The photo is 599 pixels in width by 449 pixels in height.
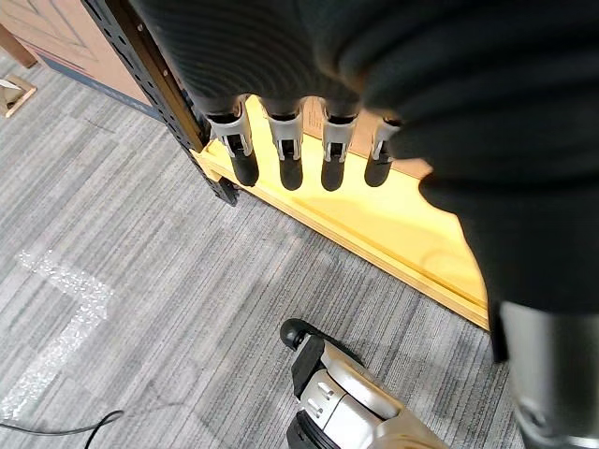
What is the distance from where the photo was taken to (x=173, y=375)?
524 mm

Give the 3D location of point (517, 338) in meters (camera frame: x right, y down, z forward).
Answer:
(0.063, 0.032, 0.086)

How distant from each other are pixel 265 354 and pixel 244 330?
0.059 meters

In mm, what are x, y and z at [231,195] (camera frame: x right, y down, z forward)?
(-163, -79, 601)

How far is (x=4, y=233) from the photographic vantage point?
0.615 m

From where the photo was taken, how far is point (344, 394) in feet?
0.857

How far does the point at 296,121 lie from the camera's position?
130 millimetres

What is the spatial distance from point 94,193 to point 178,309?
1.129ft

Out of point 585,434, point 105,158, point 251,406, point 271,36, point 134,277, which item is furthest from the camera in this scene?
point 105,158

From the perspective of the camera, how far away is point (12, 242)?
1.995 ft

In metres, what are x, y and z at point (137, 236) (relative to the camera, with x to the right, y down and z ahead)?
(-0.367, 0.007, 0.606)

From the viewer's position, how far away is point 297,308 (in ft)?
1.826

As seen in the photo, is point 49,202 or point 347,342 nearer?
point 347,342

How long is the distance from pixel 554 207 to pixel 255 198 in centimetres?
60.6

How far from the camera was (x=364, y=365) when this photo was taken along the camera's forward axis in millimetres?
526

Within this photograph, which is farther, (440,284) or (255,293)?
(255,293)

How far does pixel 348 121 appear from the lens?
127 millimetres

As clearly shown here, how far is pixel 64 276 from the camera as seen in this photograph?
23.05 inches

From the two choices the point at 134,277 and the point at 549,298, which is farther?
the point at 134,277

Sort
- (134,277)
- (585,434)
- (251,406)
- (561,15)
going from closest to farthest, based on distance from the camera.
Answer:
(561,15) < (585,434) < (251,406) < (134,277)

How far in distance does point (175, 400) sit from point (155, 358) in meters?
0.084

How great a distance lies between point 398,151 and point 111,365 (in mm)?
660

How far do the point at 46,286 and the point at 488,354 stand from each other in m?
0.889
